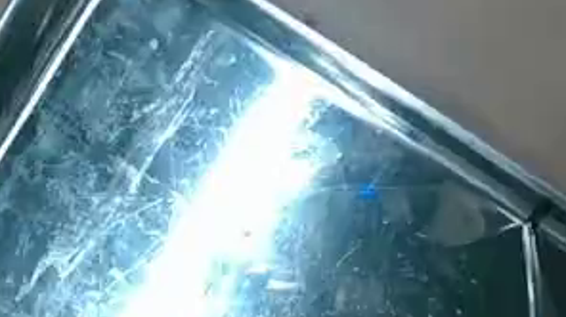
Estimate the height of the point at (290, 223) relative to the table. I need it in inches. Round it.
~0 in

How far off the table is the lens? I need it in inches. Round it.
~10 in

